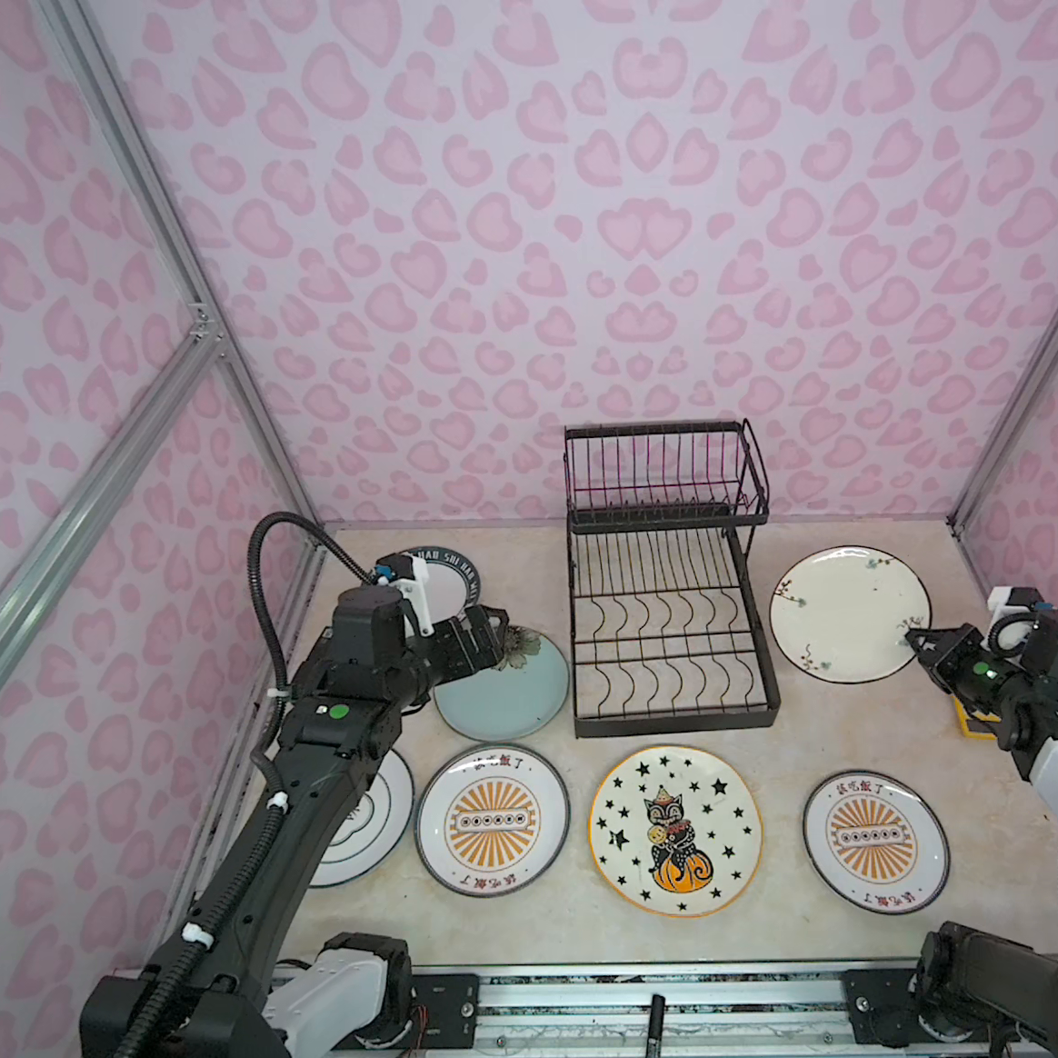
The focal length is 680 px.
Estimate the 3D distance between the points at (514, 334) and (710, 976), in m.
0.877
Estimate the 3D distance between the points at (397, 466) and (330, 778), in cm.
75.5
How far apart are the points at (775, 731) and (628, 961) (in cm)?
35.7
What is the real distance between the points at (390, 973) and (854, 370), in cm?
99.0
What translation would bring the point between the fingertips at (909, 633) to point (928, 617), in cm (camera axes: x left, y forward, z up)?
-2.2, -0.3, 2.1
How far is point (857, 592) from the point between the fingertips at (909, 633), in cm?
9.4
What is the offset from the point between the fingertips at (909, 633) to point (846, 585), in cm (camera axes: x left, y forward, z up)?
5.1, 7.7, 6.0
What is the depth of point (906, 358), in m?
1.025
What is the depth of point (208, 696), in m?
0.977
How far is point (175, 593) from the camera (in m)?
0.903
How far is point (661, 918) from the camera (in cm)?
81.0
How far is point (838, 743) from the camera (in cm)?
96.5
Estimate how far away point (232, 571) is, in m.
1.034
